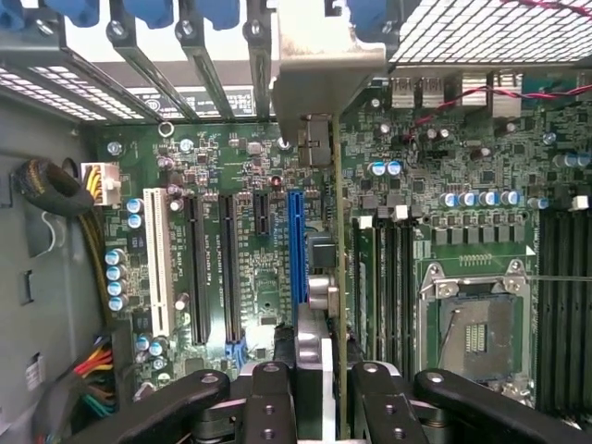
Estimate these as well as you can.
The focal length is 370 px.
**Need depth of the bare processor socket seen at (477, 324) from the camera. Measure in centimetres. Tell me briefly.**
I'd say 23.8 cm.

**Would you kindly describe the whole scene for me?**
The camera looks into an open computer case with a green motherboard full of slots, connectors and small components. A dark gripper reaches in from the bottom, near an upright board with a metal bracket. Bundles of coloured wires run along the left side, and there is metal mesh at the top.

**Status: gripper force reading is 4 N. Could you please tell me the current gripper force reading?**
4 N

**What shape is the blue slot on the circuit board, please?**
It is a long, narrow rectangle.

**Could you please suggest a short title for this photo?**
Robot gripper inside a computer case

